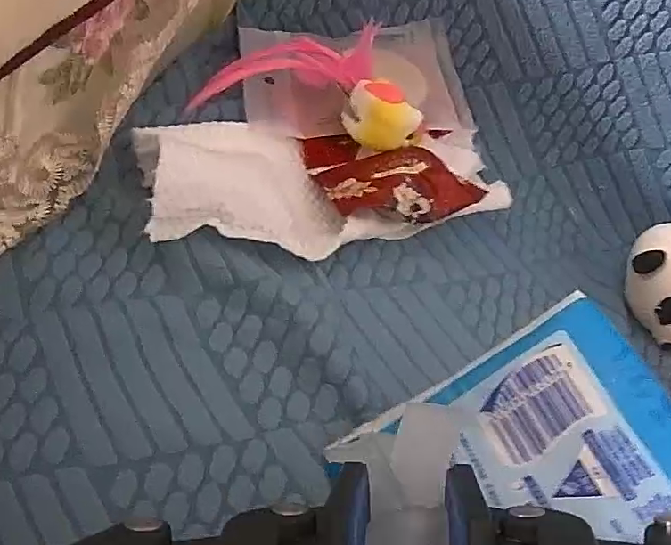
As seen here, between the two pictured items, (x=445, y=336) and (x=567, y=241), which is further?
(x=567, y=241)

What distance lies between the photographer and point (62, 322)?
220 mm

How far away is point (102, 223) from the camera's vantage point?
251 millimetres

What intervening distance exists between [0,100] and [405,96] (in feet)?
0.648

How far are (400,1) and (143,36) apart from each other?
0.496 ft

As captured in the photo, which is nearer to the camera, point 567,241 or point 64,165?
point 64,165

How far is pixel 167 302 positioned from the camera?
0.239m

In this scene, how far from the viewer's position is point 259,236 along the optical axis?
26.2cm

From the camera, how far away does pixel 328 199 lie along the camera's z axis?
29.5cm

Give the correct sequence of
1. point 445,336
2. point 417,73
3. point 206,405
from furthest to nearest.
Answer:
point 417,73
point 445,336
point 206,405

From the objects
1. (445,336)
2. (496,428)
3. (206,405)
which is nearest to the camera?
(496,428)

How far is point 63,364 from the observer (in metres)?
0.211

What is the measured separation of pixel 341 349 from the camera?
0.249 metres

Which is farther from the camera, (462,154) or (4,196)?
(462,154)

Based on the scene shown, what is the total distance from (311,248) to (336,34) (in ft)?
0.499

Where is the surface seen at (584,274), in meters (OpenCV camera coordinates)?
(0.133, 0.000, 0.341)

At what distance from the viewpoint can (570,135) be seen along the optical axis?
36.6cm

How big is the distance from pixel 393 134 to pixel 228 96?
0.280 ft

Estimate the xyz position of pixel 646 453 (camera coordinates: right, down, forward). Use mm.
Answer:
(86, 50, 167)

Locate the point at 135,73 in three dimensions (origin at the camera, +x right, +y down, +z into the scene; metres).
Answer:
(-0.082, -0.081, 0.255)

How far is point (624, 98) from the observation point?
13.52 inches

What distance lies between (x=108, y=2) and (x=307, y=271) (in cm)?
13.1

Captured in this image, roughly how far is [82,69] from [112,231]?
6.5 centimetres
